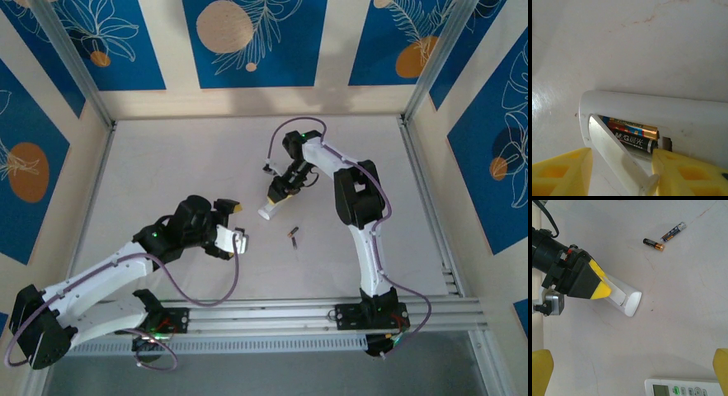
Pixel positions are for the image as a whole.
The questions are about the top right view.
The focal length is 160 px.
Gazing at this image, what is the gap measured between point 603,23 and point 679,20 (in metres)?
0.05

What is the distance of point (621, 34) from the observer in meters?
0.11

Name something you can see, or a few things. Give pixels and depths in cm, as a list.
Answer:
- white remote control (661, 110): 8.7 cm
- loose white bay cover (613, 155): 9.6 cm

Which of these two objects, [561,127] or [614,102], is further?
[561,127]

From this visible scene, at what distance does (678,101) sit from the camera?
0.09 m

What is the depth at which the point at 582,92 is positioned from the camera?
0.15 m

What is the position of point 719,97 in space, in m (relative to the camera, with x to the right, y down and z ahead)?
(0.047, -0.001, 0.087)

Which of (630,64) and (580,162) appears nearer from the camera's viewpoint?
(580,162)

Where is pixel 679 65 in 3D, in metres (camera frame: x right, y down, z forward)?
(0.029, -0.018, 0.094)

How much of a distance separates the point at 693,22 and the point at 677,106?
0.04 m

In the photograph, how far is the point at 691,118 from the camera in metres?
0.08

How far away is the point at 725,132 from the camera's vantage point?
0.07 metres

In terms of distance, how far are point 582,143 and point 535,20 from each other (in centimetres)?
13.6

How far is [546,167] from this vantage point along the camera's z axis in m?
0.07

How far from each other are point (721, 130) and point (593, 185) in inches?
6.16

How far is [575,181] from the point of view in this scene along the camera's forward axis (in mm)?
62

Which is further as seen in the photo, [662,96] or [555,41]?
[555,41]

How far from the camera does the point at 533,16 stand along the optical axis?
0.16 meters
